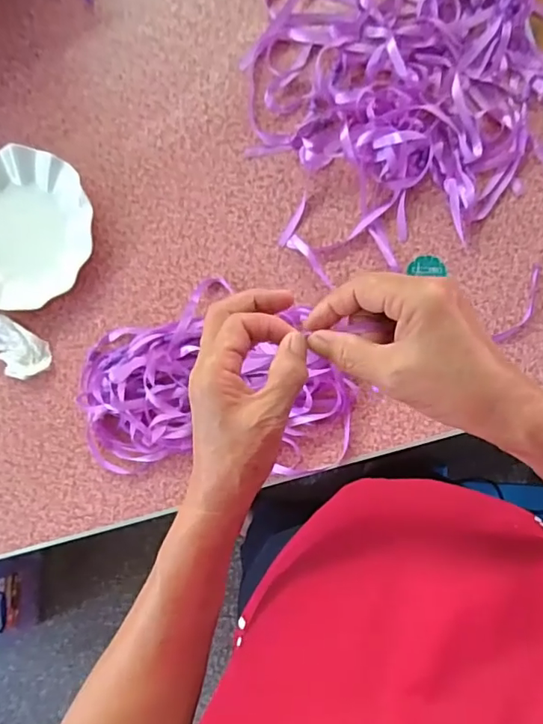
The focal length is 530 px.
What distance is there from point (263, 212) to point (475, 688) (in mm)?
549

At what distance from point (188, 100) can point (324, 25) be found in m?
0.172

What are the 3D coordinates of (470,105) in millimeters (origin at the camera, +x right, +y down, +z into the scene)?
(217, -272, 598)

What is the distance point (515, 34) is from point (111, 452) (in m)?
0.650

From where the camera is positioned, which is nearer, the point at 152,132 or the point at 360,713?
the point at 360,713

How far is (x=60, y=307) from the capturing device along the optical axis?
666 mm

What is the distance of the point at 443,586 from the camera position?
0.278 metres

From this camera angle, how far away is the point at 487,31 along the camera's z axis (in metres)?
0.604

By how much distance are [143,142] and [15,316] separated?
0.841 feet

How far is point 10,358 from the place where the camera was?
2.165 feet

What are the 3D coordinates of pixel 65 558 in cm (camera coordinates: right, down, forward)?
(-56.6, 54.7, 142.7)

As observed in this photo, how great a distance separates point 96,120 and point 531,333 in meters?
0.564

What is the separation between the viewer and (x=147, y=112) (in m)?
0.669

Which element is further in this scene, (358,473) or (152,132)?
(358,473)

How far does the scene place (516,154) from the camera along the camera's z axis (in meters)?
0.594

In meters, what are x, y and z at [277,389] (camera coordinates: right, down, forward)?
(0.004, 0.018, 0.316)

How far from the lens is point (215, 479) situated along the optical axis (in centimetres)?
32.0

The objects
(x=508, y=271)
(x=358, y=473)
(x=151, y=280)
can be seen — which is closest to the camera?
(x=508, y=271)

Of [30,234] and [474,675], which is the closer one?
[474,675]

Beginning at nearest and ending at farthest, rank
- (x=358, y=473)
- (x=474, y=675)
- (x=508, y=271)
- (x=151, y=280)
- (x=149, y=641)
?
1. (x=474, y=675)
2. (x=149, y=641)
3. (x=508, y=271)
4. (x=151, y=280)
5. (x=358, y=473)

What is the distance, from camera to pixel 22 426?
663 millimetres

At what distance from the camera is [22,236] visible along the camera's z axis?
67.5 centimetres

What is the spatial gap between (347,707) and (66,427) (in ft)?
1.760
